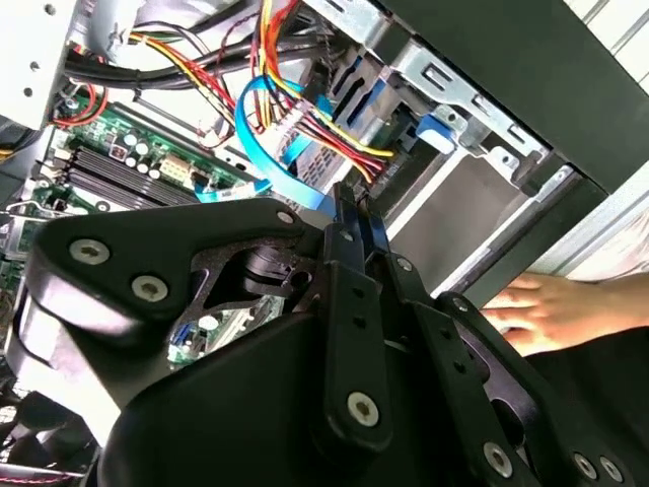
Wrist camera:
What distance is the surface at [446, 184] from the camera at in centimeters? Roughly is fine. Format: JSON Answer: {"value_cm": 28}
What's the z-distance of the surface at [167, 296] from the camera in centimeters? Roughly is fine. Format: JSON Answer: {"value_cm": 7}
What depth does the camera see the surface at [374, 246] at in centimeters? Roughly is fine. Format: JSON Answer: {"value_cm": 13}
The surface at [278, 448] and the surface at [547, 156]: distance in centimeters? Roughly is fine. Format: JSON Answer: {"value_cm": 17}
The surface at [475, 171] is how far from the camera in centimeters? Roughly is fine. Format: JSON Answer: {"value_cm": 26}
